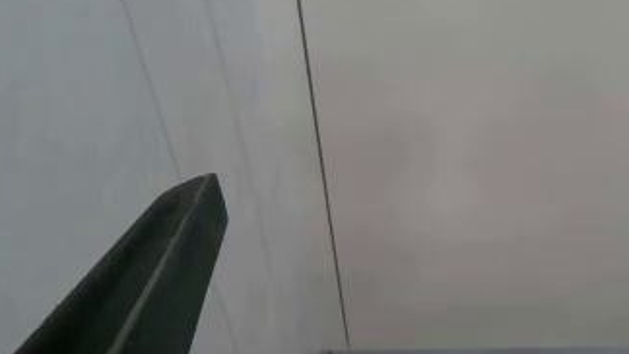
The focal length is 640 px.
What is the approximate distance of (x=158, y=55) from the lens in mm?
300

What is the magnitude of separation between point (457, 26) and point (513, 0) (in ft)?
0.148

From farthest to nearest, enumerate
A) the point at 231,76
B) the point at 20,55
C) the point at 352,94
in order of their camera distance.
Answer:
the point at 352,94 > the point at 231,76 > the point at 20,55

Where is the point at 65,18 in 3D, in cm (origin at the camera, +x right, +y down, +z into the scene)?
(-8.2, -5.3, 23.2)

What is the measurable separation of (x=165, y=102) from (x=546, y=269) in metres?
0.467

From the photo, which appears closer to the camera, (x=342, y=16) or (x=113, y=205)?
(x=113, y=205)

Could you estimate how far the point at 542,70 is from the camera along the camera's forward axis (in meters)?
0.490

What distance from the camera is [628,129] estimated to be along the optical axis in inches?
20.29

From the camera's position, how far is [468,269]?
2.099 ft

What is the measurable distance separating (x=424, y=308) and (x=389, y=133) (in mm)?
239

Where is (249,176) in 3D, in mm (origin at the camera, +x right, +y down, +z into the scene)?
(-42, 0, 447)

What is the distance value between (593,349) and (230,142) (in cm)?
57.0

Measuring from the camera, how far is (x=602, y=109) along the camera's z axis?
50.7cm

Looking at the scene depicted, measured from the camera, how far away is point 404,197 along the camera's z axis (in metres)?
0.585

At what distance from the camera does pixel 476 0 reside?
46.2 centimetres

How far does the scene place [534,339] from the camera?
708 millimetres

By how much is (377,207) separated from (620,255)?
26.1cm

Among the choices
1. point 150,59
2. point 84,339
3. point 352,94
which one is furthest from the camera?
point 352,94

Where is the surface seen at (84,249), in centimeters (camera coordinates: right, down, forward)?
(-8.2, 2.7, 24.4)

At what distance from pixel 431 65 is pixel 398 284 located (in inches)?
10.26

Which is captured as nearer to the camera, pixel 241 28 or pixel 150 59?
pixel 150 59

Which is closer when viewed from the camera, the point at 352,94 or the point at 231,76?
the point at 231,76

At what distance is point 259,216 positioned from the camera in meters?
0.471
